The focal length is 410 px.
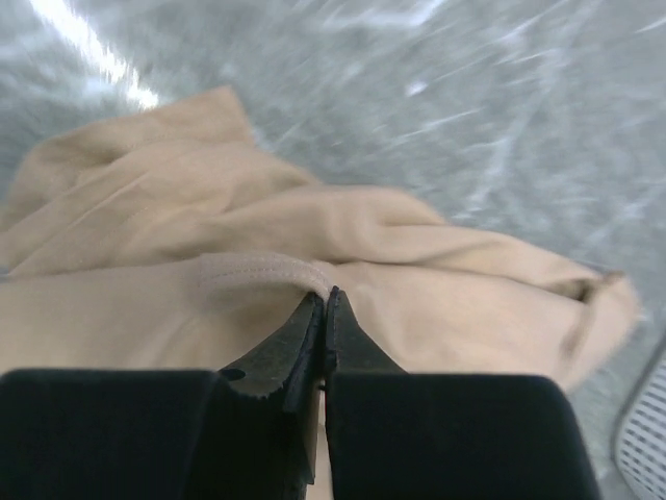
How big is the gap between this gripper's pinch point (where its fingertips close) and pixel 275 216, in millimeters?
81

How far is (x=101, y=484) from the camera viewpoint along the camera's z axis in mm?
29

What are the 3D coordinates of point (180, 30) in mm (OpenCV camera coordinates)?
(-80, -108, 202)

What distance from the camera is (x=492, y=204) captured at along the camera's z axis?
1.007 ft

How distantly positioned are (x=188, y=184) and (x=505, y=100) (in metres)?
0.23

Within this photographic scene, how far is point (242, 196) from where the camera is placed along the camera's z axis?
0.21m

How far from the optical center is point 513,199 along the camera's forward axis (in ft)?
1.03

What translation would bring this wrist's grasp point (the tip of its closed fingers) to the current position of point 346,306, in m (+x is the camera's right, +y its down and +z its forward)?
(0.007, -0.001, -0.025)

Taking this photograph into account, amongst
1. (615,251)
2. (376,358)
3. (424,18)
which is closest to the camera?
(376,358)

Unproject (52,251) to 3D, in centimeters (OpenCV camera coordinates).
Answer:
(-12.9, 0.2, 18.2)

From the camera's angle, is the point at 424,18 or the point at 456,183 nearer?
the point at 424,18

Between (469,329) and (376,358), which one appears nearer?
(376,358)

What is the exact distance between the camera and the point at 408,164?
27.0 centimetres

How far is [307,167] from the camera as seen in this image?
9.48 inches

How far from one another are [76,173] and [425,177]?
201 millimetres

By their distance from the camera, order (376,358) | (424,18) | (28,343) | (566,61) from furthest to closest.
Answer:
(566,61), (424,18), (28,343), (376,358)

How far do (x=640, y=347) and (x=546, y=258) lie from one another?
8.76 inches

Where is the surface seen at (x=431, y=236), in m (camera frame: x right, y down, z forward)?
(0.056, -0.007, 0.256)

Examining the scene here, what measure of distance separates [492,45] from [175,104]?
21.7 centimetres

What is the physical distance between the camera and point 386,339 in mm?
237

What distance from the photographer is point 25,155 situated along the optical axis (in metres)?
0.18

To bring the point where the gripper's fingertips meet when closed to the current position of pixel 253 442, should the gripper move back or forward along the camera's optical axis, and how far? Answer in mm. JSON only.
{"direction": "back", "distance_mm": 101}

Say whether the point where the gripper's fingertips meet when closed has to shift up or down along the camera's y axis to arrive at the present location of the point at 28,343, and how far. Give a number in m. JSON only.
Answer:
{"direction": "down", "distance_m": 0.023}

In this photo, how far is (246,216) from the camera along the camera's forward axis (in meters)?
0.21

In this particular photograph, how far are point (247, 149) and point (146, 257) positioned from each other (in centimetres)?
7.5

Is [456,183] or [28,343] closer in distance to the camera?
[28,343]

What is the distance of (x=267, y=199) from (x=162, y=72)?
0.08m
